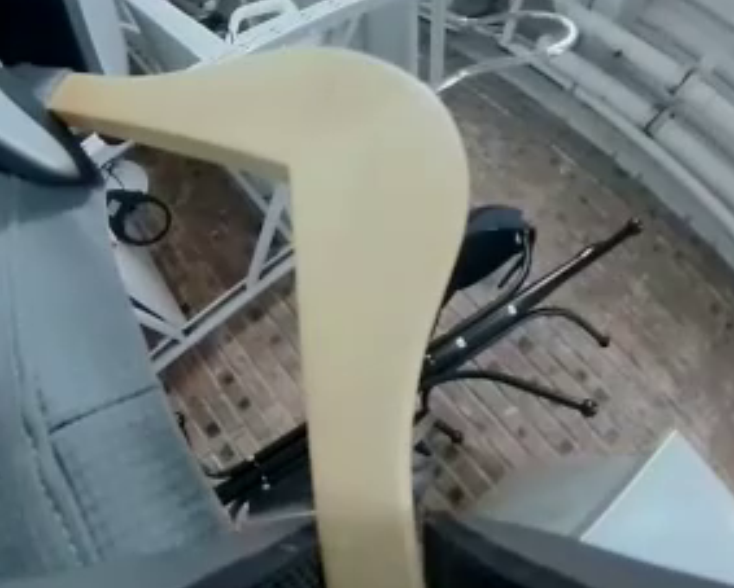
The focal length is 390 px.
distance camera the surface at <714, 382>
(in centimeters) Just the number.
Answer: 94.6
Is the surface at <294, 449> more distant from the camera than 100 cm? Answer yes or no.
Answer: no
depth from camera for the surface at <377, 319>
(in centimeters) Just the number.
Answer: 9.7
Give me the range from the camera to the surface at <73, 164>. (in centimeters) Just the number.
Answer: 13.8
